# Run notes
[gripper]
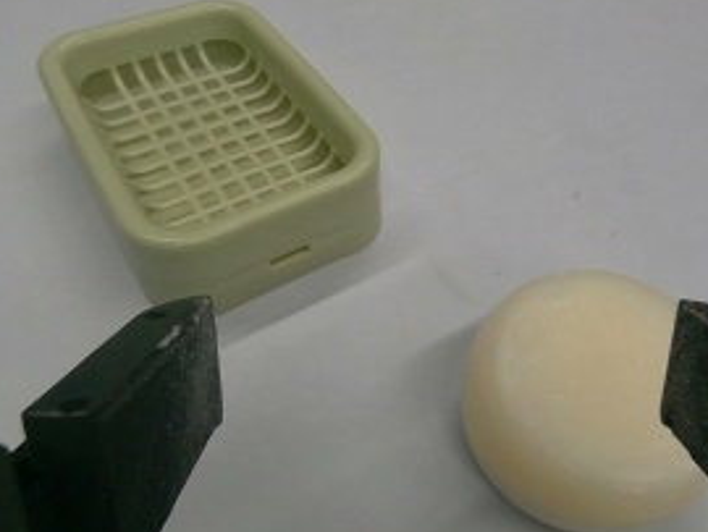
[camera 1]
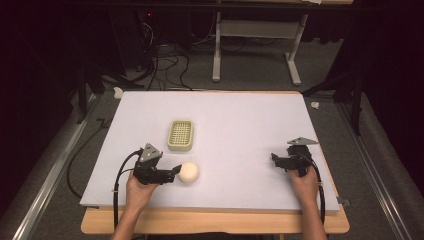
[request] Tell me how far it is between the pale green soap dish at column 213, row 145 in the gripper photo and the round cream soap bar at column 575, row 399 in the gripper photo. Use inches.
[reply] In the real scene, the pale green soap dish at column 213, row 145 in the gripper photo and the round cream soap bar at column 575, row 399 in the gripper photo are separated by 5.8 inches, point to point.
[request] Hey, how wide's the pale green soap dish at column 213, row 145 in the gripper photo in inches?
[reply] The real-world width of the pale green soap dish at column 213, row 145 in the gripper photo is close to 3.3 inches.
